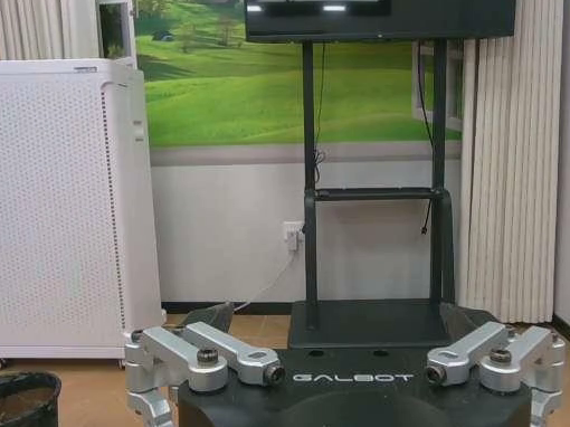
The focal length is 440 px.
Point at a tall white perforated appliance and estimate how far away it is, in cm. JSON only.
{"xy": [59, 233], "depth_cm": 145.5}
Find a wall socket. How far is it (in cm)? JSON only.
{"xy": [293, 235], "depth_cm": 193.2}
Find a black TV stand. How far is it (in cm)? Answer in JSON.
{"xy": [378, 322], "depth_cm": 172.0}
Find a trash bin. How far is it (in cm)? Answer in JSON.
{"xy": [5, 425], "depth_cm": 87.5}
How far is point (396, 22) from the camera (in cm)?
155.7
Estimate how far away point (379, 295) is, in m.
1.989
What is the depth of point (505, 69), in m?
1.663
